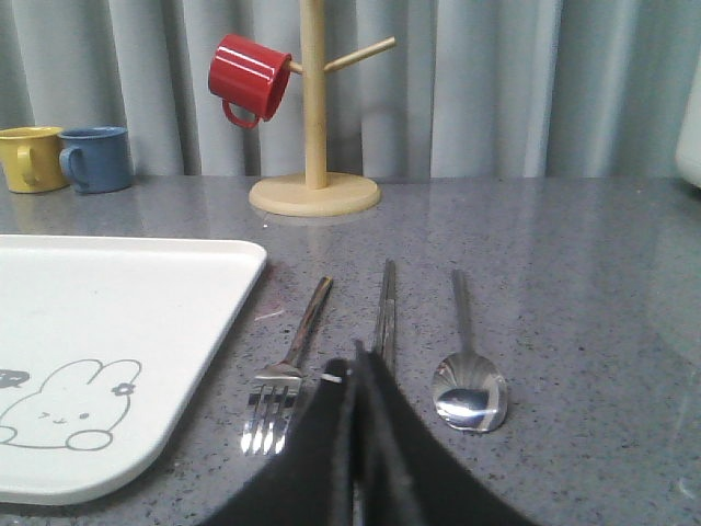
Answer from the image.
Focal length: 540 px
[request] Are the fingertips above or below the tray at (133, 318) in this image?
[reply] In the image, the fingertips are below the tray at (133, 318).
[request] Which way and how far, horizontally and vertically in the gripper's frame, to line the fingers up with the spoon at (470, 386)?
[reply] Move the gripper 5.8cm right and 8.8cm down.
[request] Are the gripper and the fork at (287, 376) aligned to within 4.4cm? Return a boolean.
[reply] false
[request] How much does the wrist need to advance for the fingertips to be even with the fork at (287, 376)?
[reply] Close to 14.1cm.
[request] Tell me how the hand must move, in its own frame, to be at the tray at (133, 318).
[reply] It's 14.3cm left, 9.3cm down and 21.3cm forward.
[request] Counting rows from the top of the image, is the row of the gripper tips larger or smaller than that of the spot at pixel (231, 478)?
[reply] The row number is smaller for the gripper tips.
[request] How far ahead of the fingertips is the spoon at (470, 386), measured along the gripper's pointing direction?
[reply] Close to 13.3cm.
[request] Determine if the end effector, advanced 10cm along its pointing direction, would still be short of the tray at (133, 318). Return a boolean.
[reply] true
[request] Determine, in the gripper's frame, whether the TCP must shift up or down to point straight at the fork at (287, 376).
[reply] It's down in the gripper's frame.
